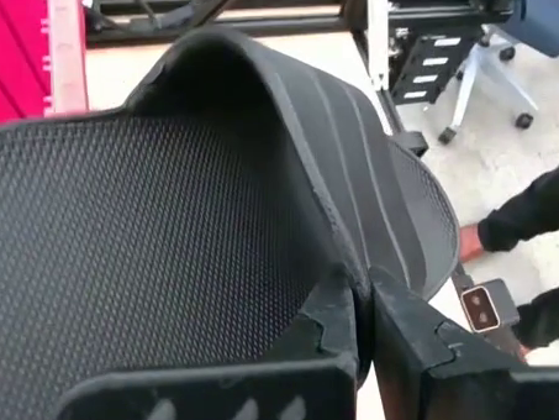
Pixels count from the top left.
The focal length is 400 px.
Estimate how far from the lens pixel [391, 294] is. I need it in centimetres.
about 8 centimetres

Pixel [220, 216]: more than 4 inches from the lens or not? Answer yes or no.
yes

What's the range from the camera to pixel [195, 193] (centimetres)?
about 14 centimetres

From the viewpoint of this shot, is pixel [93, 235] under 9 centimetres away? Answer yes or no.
no

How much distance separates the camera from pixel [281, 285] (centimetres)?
about 13 centimetres

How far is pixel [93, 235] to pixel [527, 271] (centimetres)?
about 151 centimetres

